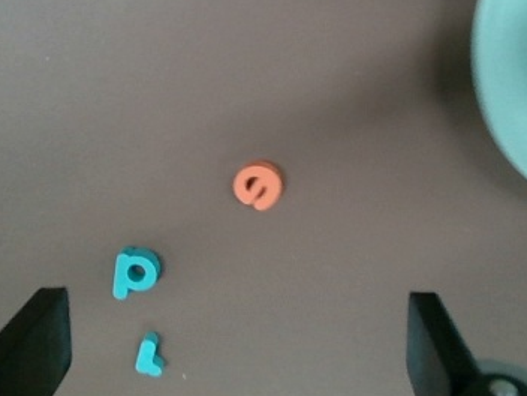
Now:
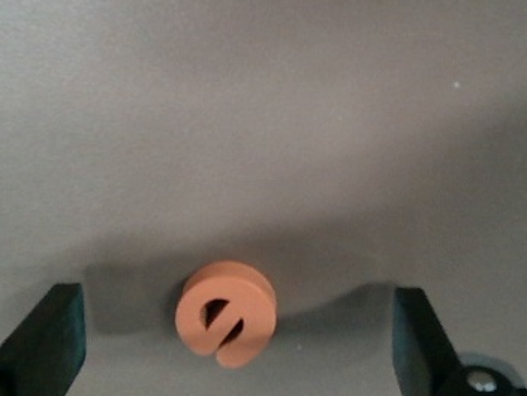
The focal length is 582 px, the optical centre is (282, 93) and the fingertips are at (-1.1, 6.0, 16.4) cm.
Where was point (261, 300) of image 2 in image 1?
[276, 180]
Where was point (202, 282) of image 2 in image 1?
[247, 169]
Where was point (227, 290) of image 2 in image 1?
[259, 173]
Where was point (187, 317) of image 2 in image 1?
[238, 183]
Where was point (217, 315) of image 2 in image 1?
[253, 184]
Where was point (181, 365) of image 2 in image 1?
[232, 204]
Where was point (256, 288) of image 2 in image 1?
[274, 175]
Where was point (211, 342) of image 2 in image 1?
[250, 197]
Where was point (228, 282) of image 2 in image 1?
[260, 170]
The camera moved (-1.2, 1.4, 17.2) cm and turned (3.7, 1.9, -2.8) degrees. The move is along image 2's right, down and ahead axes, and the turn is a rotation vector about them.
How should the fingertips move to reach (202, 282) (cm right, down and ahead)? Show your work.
Same point in image 1: (247, 169)
Lens distortion: small
Without the rotation = (247, 169) rotated by (-3.7, -1.9, 2.8) degrees = (222, 206)
Parallax in y = 206 - 282 = -76 px
Pixels from centre = 206 - 93 = 113 px
Depth = (focal length * move down - pixels from centre * move ahead) / parallax = (582 * 1.4 - 113 * 17.2) / (-76) = (814.8 - 1943.6) / (-76) = -1128.8 / (-76) = 14.9 cm
Right of the camera = (x - centre x) * depth / focal length = (202 - 282) * 14.9 / 582 = -2.0 cm
Down from the camera = (y - centre y) * depth / focal length = (282 - 93) * 14.9 / 582 = 4.8 cm
Offset = (right, down, depth) - fingertips = (-2.0, 4.8, 14.9) - (-1.1, 6.0, 16.4) = (-0.9, -1.2, -1.5) cm
If I closed now, would that point be between the fingertips? maybe
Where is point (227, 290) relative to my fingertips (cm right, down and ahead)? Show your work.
Same point in image 1: (259, 173)
Lens distortion: small
Without the rotation = (259, 173) rotated by (-3.7, -1.9, 2.8) degrees = (234, 210)
Parallax in y = 210 - 290 = -80 px
Pixels from centre = 210 - 93 = 117 px
Depth = (focal length * move down - pixels from centre * move ahead) / parallax = (582 * 1.4 - 117 * 17.2) / (-80) = (814.8 - 2012.4) / (-80) = -1197.6 / (-80) = 15.0 cm
Right of the camera = (x - centre x) * depth / focal length = (227 - 282) * 15.0 / 582 = -1.4 cm
Down from the camera = (y - centre y) * depth / focal length = (290 - 93) * 15.0 / 582 = 5.1 cm
Offset = (right, down, depth) - fingertips = (-1.4, 5.1, 15.0) - (-1.1, 6.0, 16.4) = (-0.3, -0.9, -1.4) cm
If I closed now, would that point be between the fingertips? maybe
